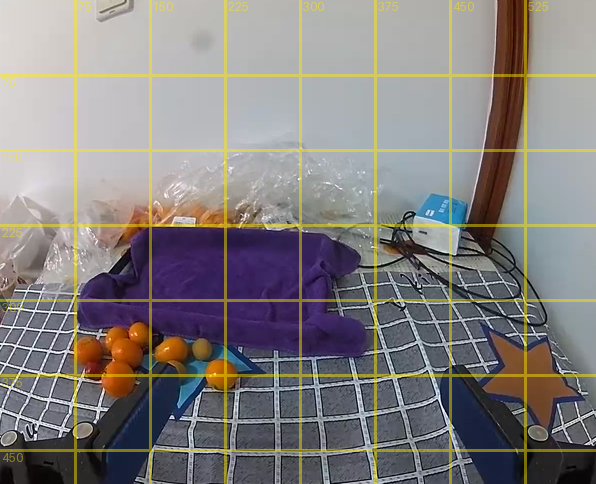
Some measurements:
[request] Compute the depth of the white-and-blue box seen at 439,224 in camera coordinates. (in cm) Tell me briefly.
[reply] Roughly 49.2 cm from the viewpoint.
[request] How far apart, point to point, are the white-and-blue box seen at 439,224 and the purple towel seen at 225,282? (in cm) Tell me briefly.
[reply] They're about 36.5 cm apart.
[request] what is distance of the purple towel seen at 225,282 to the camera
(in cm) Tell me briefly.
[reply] About 43.7 cm.
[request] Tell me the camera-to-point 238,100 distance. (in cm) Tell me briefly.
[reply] That's 54.7 cm.
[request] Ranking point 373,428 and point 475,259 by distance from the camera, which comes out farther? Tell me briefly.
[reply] Farther: point 475,259
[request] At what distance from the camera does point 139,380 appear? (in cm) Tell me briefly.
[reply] Somewhere near 29.2 cm.
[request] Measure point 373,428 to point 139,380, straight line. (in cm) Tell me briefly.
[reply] ~26.0 cm
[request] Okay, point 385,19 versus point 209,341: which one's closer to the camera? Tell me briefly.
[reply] That's point 209,341.
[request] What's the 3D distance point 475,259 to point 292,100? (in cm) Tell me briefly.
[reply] Around 45.5 cm, point to point.
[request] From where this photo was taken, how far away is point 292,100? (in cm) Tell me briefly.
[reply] The depth is 54.9 cm.
